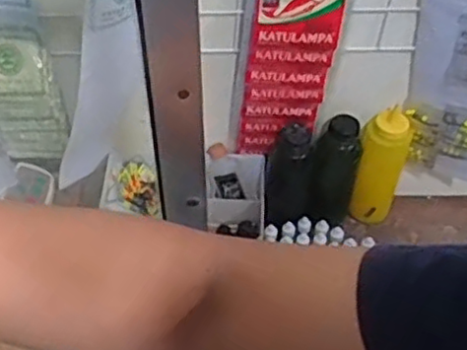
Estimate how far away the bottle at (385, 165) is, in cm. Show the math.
Opposite edges: (396, 105), (369, 225)
True size ~ 17.3 cm
Size in pixels = sqrt((396 - 369)**2 + (225 - 105)**2) = 123 px
Focal length ~ 680 px
Depth = focal length * true size / size in pixels = 680 * 17.3 / 123 = 95.6 cm
